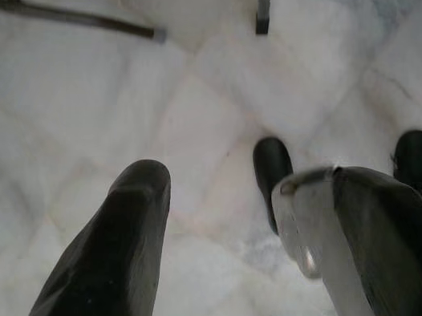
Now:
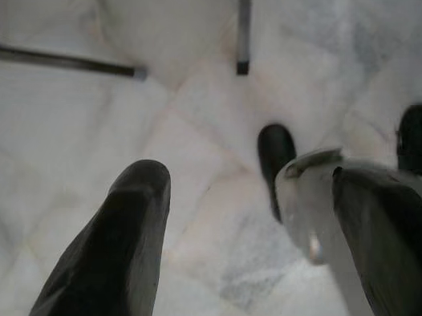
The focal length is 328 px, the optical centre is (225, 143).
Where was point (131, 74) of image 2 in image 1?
[151, 36]
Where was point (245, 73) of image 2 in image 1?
[265, 33]
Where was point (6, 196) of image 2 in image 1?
[26, 165]
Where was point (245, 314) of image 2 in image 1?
[269, 279]
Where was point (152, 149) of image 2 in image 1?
[170, 115]
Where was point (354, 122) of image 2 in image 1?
[374, 79]
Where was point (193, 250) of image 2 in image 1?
[216, 214]
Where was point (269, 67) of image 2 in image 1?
[288, 26]
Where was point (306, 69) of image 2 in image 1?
[326, 27]
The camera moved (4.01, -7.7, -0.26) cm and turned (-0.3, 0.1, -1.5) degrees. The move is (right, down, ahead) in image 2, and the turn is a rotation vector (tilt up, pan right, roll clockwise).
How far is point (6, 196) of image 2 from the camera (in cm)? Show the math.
Same point in image 1: (26, 165)
Lens distortion: small
With the camera's turn undone = (26, 165) rotated by (0.3, -0.1, 1.5) degrees = (25, 158)
Shift in y = 158 − 196 = -38 px
Pixels from centre = 158 − 143 = 15 px
Depth = (focal length × move down − pixels from centre × move ahead) / shift = (328 × (-7.7) − 15 × (-0.26)) / (-38) = (-2525.6 − (-3.9)) / (-38) = -2521.7 / (-38) = 66.4 cm
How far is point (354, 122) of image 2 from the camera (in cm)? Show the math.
Same point in image 1: (374, 79)
Lens distortion: small
With the camera's turn undone = (374, 79) rotated by (0.3, -0.1, 1.5) degrees = (375, 81)
Shift in y = 81 − 122 = -41 px
Pixels from centre = 81 − 143 = -62 px
Depth = (focal length × move down − pixels from centre × move ahead) / shift = (328 × (-7.7) − (-62) × (-0.26)) / (-41) = (-2525.6 − 16.12) / (-41) = -2541.72 / (-41) = 62.0 cm
